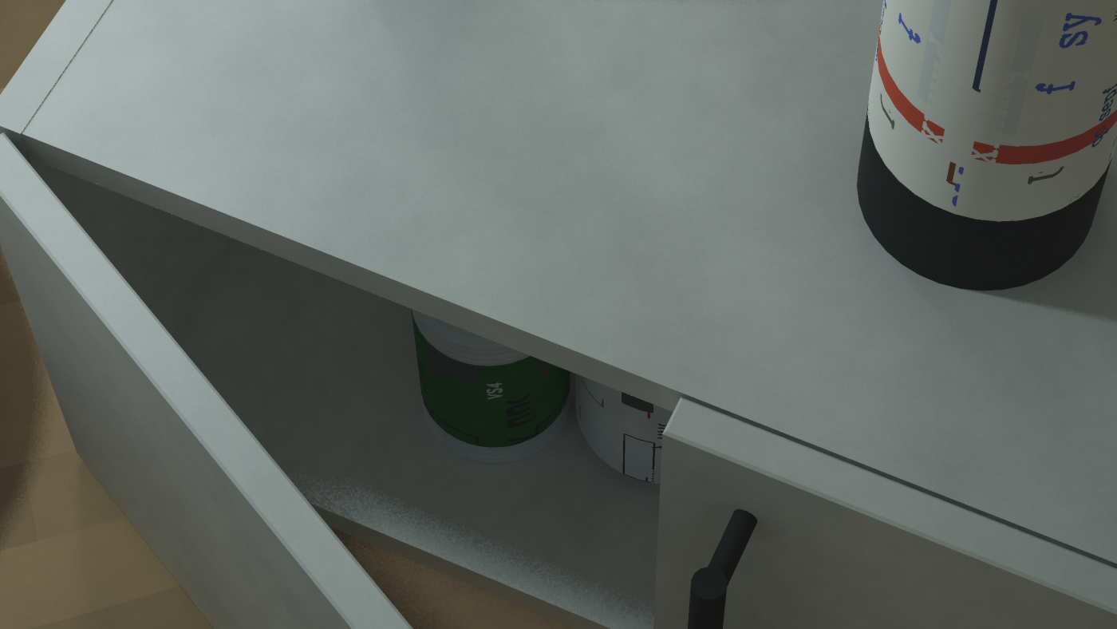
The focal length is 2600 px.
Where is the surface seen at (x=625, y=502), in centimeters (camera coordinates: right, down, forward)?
(2.5, 7.2, 99.4)

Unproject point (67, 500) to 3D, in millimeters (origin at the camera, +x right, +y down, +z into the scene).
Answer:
(-191, 73, 1013)

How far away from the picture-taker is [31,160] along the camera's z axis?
33.81 inches

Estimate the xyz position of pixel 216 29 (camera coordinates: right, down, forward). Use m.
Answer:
(-0.114, -0.095, 0.865)

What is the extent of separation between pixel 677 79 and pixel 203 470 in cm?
20.0

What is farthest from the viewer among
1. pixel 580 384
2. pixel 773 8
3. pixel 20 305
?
pixel 20 305

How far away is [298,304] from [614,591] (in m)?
0.178

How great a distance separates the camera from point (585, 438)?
3.307ft

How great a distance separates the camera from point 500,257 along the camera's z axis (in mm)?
818

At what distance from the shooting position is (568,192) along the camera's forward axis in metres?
0.830

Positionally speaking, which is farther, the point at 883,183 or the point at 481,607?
the point at 481,607

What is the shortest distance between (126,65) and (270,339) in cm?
19.9

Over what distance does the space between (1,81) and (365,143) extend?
33.0 centimetres

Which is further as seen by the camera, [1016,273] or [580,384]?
[580,384]

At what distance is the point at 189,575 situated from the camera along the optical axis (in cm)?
95.8

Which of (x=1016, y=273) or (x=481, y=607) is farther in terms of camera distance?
(x=481, y=607)

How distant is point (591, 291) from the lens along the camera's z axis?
811 mm

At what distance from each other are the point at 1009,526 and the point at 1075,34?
15.6 cm

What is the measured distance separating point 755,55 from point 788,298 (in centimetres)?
9.4

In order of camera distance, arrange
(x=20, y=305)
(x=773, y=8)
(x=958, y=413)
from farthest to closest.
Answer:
(x=20, y=305), (x=773, y=8), (x=958, y=413)

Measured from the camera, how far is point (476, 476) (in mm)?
1000

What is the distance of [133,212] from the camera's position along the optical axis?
954 mm

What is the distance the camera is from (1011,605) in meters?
0.778
